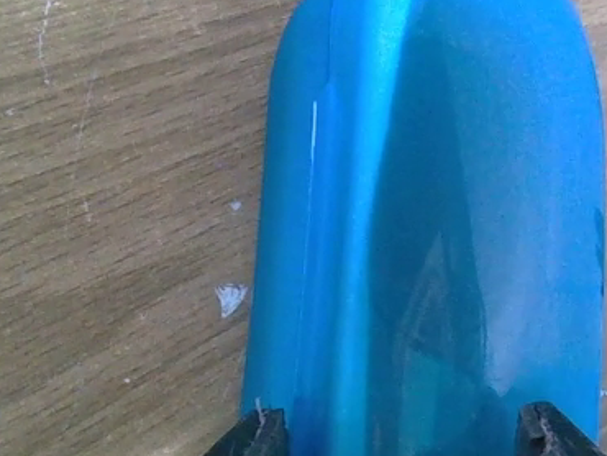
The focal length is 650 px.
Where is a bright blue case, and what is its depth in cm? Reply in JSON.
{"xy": [429, 297], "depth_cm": 9.4}
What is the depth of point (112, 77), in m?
0.11
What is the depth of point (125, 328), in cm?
10.8
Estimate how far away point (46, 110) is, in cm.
10.3
